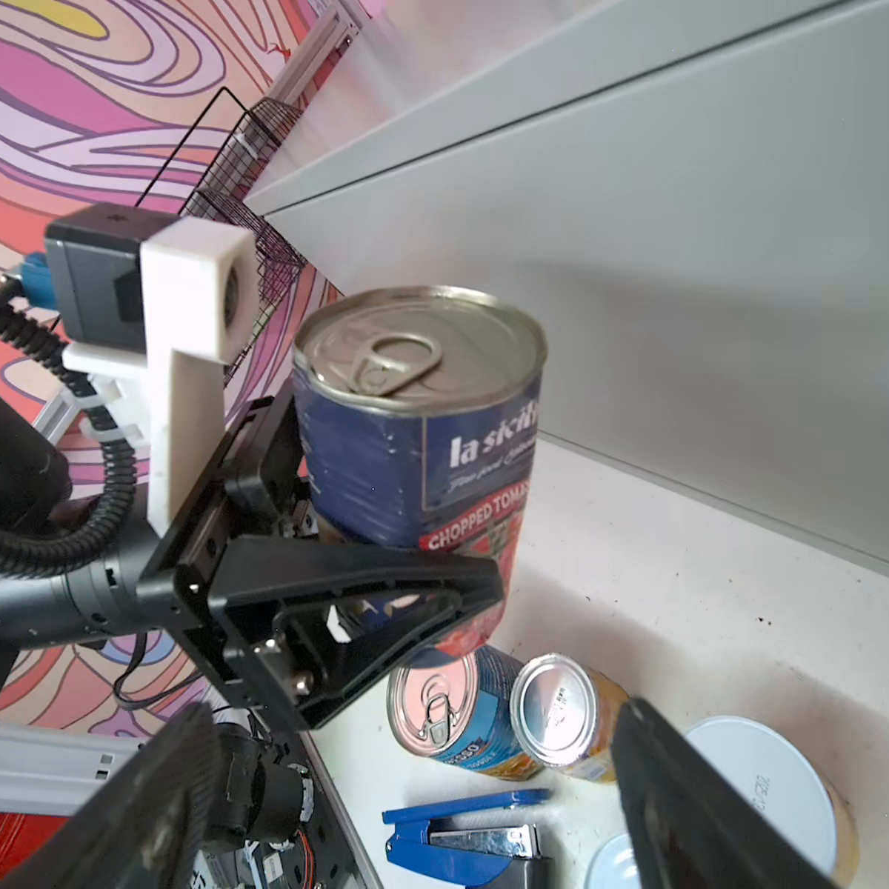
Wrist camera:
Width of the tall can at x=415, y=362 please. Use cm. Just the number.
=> 7
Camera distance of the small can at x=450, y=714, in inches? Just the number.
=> 13
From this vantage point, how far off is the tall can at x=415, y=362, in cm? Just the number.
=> 13
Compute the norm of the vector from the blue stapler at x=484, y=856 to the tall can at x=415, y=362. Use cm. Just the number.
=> 38
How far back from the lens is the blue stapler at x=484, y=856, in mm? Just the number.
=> 358
